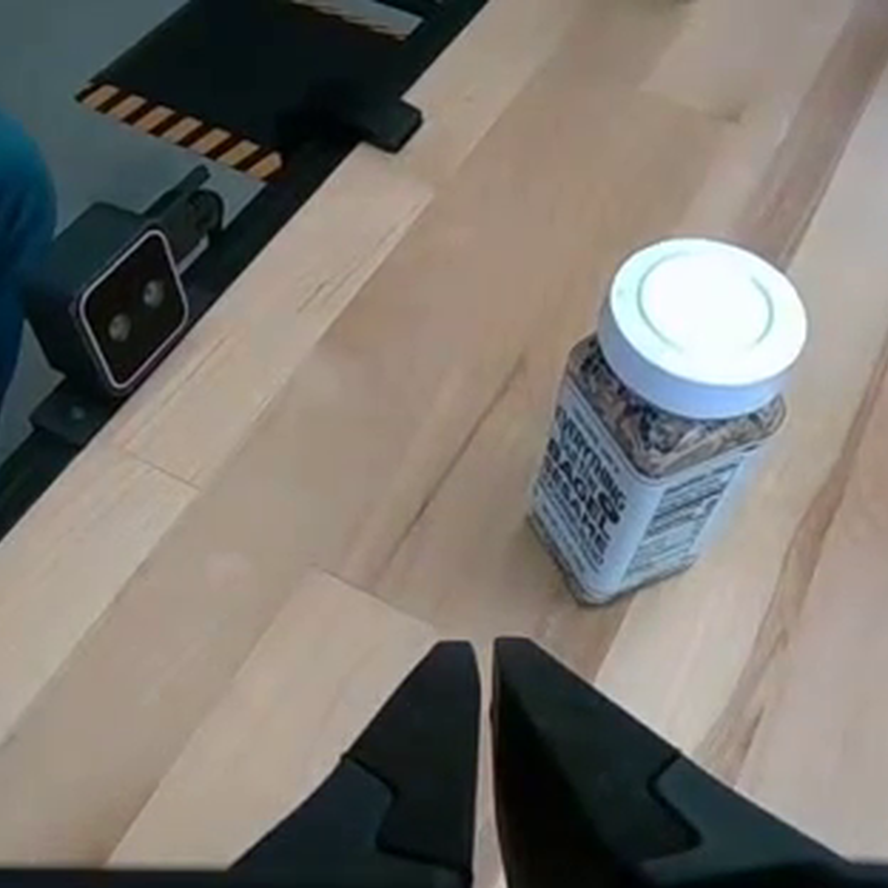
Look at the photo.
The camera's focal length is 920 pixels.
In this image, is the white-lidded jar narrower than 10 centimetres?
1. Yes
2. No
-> 1
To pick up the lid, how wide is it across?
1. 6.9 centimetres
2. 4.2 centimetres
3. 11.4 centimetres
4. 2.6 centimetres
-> 2
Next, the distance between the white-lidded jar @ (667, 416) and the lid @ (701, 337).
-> 1.9 centimetres
